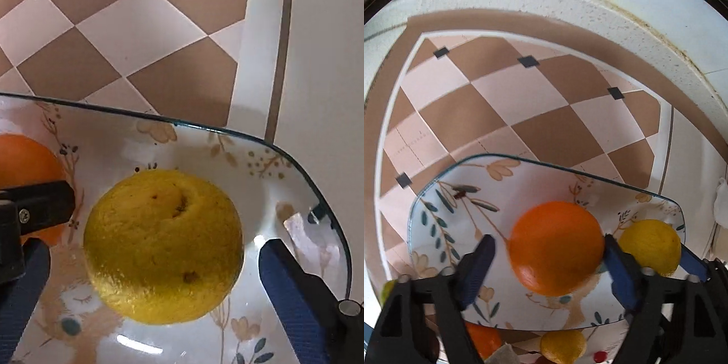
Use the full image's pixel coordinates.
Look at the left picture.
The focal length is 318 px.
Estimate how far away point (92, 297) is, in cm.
16.3
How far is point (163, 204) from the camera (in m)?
0.10
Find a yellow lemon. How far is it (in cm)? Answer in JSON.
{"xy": [162, 245], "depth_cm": 9.4}
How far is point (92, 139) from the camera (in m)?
0.16
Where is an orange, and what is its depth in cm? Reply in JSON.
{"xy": [5, 163], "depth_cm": 13.0}
